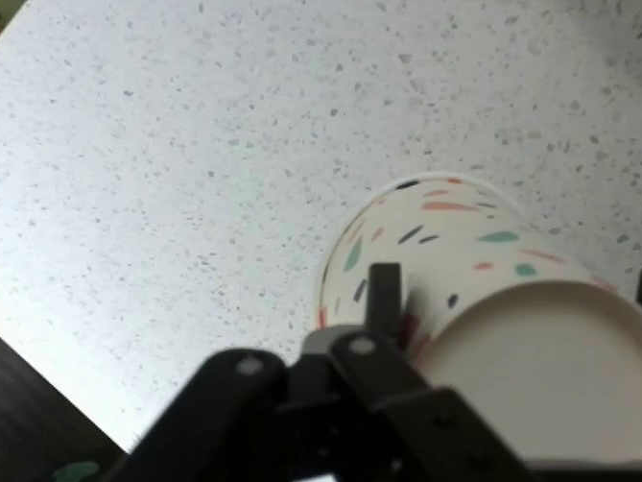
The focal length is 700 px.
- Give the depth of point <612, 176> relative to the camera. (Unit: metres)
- Its depth is about 0.262m.
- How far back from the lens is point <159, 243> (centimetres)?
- About 38.0cm.
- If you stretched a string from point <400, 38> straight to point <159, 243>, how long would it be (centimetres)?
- 18.0cm or so.
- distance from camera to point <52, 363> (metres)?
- I'd say 0.485m.
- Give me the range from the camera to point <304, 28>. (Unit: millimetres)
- 279mm, roughly.
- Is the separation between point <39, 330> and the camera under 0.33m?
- no
